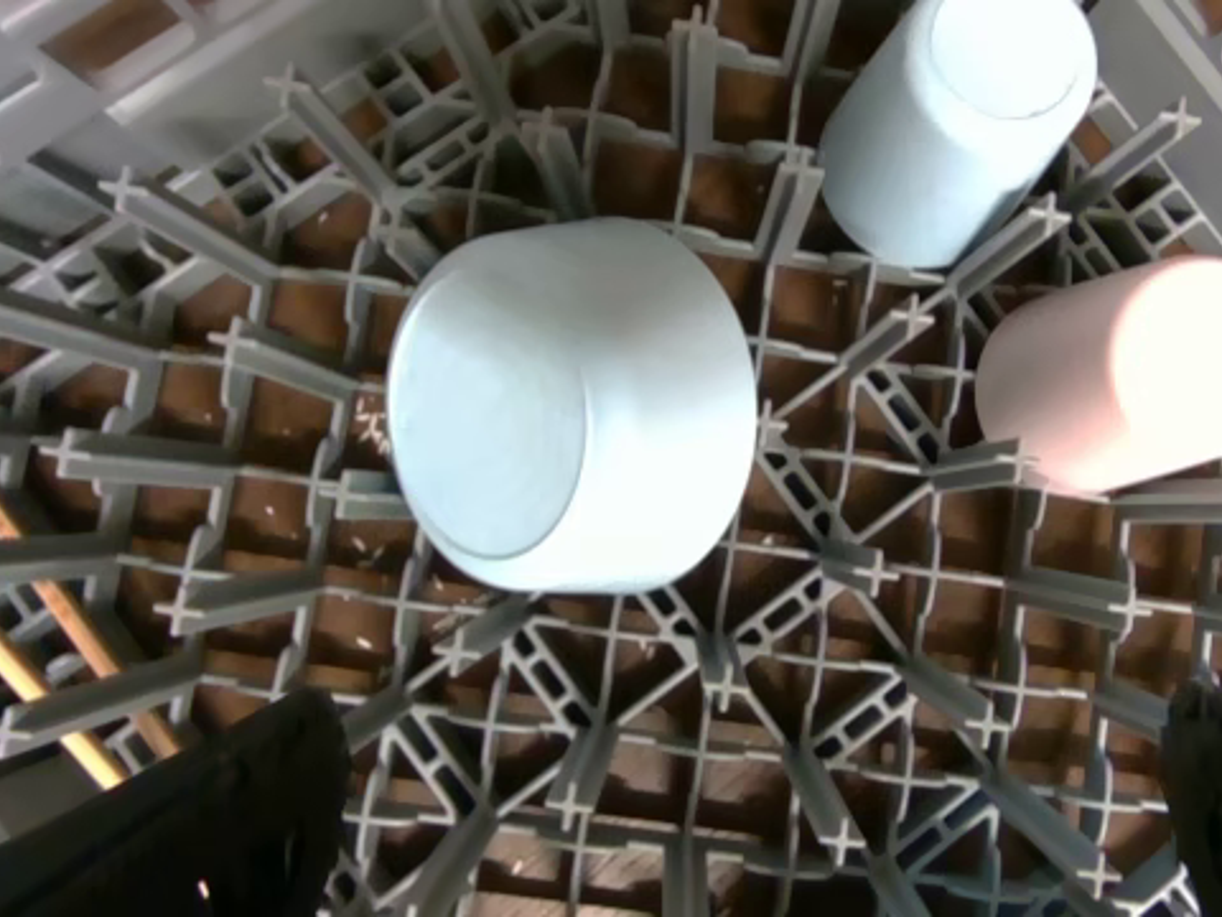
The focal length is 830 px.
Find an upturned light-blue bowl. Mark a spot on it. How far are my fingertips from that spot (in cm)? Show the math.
Where the fingertips would meet: pixel (734, 758), depth ≈ 9.5 cm
Upturned light-blue bowl: pixel (579, 393), depth ≈ 20.5 cm
Ahead = object depth - fingertip depth = 20.5 - 9.5 = 11.0 cm
Right of the fingertips ≈ -3.9 cm
Down from the fingertips ≈ -5.0 cm
Straight-line distance = √(ahead² + right² + down²) = √(11.0² + (-3.9)² + (-5.0)²) = 12.7 cm
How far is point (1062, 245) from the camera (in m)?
0.322
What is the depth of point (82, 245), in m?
0.299
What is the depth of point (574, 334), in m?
0.207
